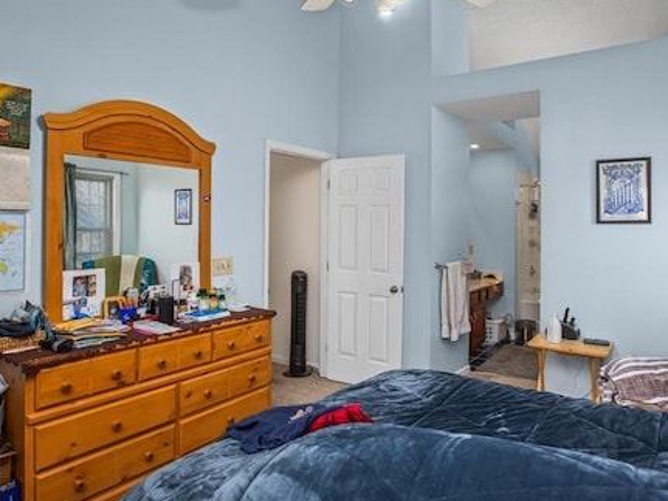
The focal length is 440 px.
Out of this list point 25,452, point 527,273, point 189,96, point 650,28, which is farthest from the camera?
point 527,273

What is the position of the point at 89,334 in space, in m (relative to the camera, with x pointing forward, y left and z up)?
(2.44, 1.23, -0.42)

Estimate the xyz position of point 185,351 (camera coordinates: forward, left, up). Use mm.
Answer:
(2630, 813, -554)

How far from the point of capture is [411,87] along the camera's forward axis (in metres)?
3.86

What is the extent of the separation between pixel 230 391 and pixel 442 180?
8.09 ft

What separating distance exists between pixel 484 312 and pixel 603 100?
2961 mm

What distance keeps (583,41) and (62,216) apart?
480 cm

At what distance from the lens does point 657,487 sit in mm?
789

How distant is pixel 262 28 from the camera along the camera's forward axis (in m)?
3.53

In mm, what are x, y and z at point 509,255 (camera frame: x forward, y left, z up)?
(5973, -2488, -61)

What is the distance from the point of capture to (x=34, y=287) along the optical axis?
2.49 m

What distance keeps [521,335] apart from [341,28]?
4.24 m

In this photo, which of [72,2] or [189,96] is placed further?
[189,96]

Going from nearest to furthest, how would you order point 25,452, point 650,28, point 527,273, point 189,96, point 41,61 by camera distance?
1. point 25,452
2. point 41,61
3. point 189,96
4. point 650,28
5. point 527,273

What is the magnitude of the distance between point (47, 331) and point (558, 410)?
7.56 feet

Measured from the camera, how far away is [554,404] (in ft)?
5.47

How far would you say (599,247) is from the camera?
116 inches

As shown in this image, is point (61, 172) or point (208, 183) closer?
point (61, 172)

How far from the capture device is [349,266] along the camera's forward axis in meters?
4.19

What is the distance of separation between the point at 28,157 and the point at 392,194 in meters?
2.57

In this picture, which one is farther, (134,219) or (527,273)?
(527,273)

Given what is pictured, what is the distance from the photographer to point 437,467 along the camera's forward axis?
3.05 feet

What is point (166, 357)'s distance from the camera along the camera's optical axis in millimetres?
2540
